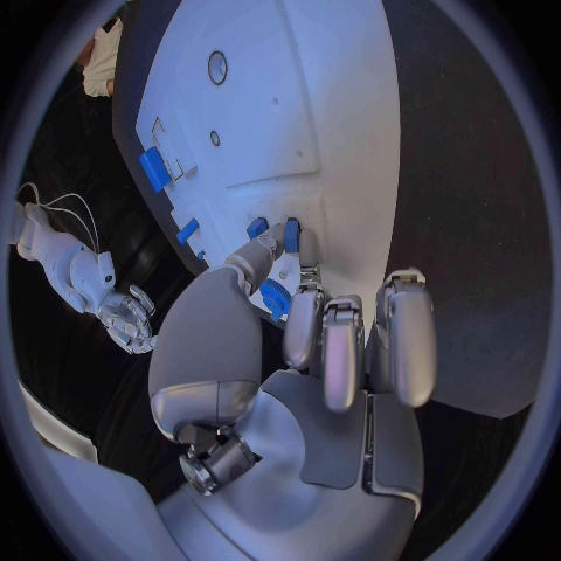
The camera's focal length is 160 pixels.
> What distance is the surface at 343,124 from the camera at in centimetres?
About 7.0 cm
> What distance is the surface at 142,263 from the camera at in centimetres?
About 93.2 cm
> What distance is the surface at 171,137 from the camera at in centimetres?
About 13.0 cm
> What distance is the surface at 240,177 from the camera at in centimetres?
About 13.1 cm
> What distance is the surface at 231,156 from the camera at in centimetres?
About 12.0 cm
